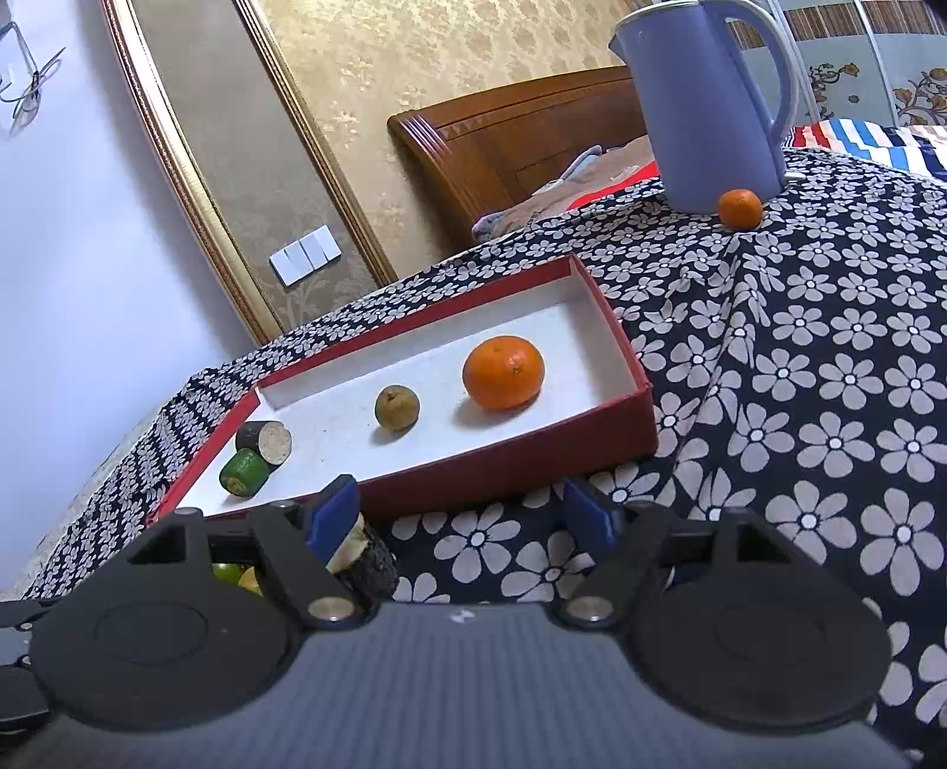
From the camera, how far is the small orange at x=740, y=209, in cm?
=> approximately 30.5 centimeters
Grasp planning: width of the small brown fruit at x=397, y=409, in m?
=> approximately 0.028 meters
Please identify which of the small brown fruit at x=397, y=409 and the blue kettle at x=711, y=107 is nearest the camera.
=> the small brown fruit
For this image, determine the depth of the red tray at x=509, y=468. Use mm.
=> approximately 177 millimeters
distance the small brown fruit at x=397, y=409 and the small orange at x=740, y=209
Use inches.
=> approximately 12.8 inches
